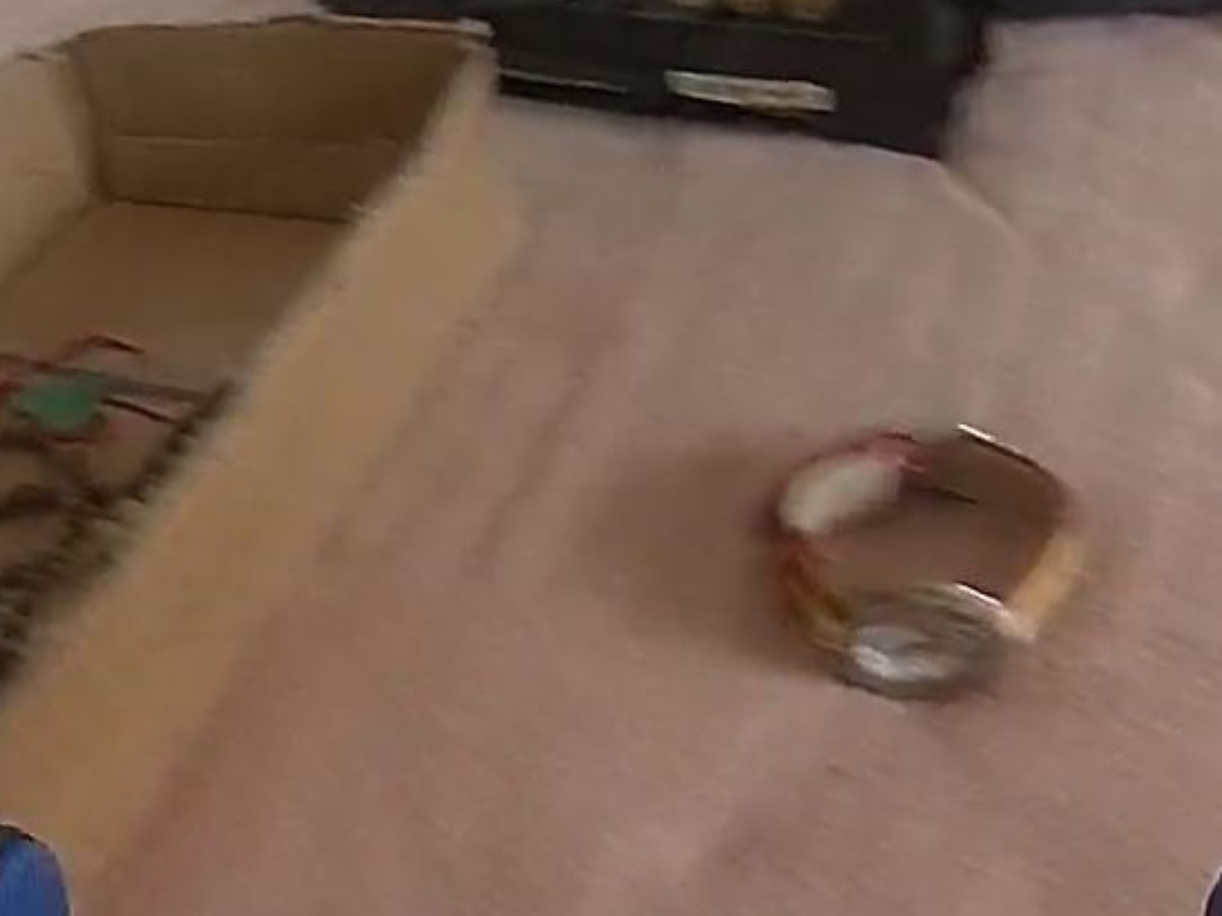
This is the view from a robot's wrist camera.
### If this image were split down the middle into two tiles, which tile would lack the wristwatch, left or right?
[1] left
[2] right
1

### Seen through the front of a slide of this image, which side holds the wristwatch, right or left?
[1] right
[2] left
1

